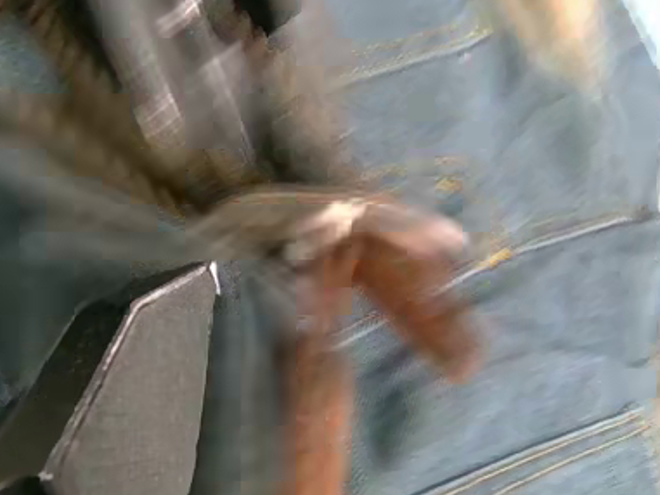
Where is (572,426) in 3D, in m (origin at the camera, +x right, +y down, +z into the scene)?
(0.088, 0.065, 0.238)

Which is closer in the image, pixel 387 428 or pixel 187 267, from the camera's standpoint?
pixel 187 267

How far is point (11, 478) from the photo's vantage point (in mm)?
62

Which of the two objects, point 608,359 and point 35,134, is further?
point 608,359

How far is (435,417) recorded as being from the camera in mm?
197

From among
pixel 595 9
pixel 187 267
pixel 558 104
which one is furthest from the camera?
pixel 595 9

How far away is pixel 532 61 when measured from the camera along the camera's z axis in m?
0.316

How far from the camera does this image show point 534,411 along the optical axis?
22.8cm

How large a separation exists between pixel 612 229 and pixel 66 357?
27.0cm

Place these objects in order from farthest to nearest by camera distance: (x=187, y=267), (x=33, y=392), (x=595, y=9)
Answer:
(x=595, y=9) → (x=187, y=267) → (x=33, y=392)

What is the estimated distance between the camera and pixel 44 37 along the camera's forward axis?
138 millimetres

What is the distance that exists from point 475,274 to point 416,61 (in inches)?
3.41

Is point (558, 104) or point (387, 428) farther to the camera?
point (558, 104)

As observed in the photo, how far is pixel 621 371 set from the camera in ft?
0.877

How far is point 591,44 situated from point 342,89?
0.207 m

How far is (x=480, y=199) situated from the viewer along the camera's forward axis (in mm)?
251

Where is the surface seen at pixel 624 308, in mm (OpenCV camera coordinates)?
(127, 26, 281)

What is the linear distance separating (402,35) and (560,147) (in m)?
0.090

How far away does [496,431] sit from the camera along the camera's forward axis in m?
0.212

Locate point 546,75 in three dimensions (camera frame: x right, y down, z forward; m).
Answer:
(0.103, -0.082, 0.318)

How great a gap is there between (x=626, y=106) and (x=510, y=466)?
0.833ft

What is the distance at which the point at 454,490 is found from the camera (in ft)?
0.638
